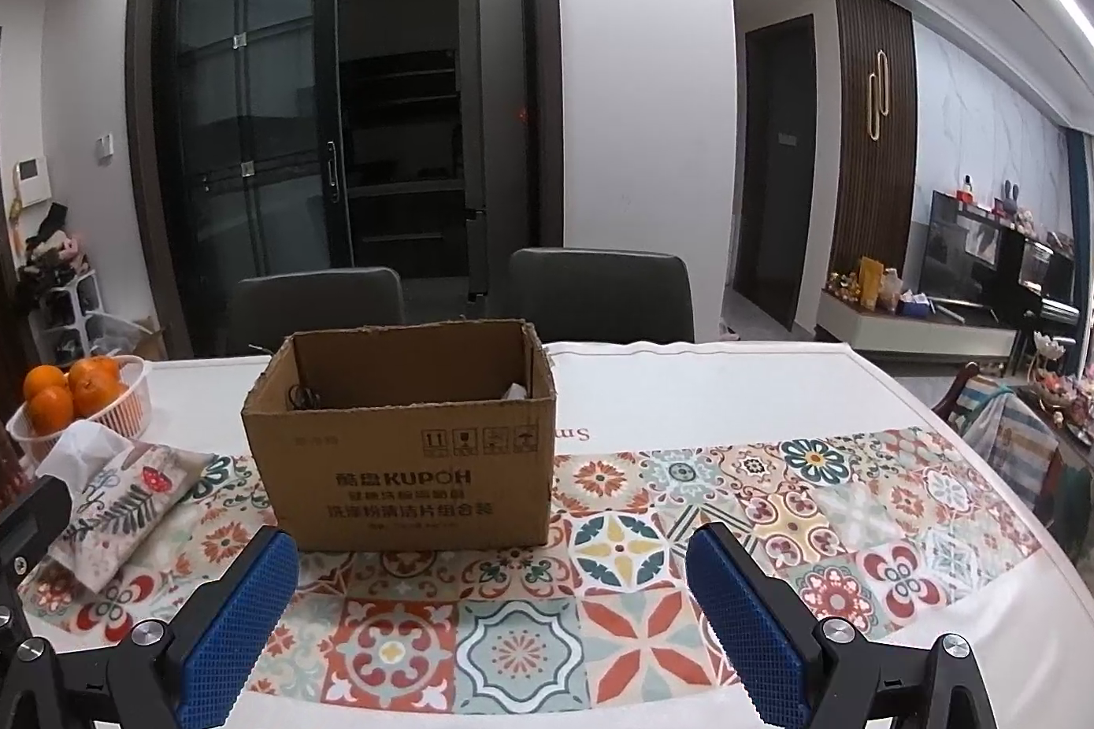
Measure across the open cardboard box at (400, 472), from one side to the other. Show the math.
True size ≈ 20.6 cm
Edge pixels: (397, 327), (403, 552)
Apparent size = √((403 - 397)² + (552 - 327)²) = 225 px
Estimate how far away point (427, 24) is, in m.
1.517
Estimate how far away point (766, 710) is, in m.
0.064
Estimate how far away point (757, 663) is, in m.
0.071
